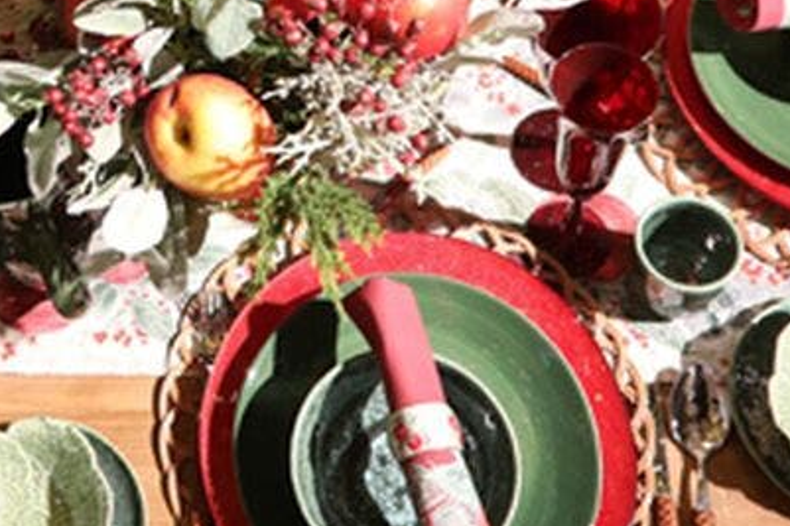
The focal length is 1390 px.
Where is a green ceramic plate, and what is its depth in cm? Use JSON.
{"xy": [521, 404], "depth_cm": 95.5}
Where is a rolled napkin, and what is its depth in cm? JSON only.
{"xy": [434, 477], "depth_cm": 86.4}
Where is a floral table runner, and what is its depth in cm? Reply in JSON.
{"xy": [131, 310], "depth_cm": 105.5}
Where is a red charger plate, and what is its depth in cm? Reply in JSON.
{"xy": [572, 353], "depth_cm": 96.9}
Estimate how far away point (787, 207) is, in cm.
100.9
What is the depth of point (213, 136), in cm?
87.8
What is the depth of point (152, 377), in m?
1.02
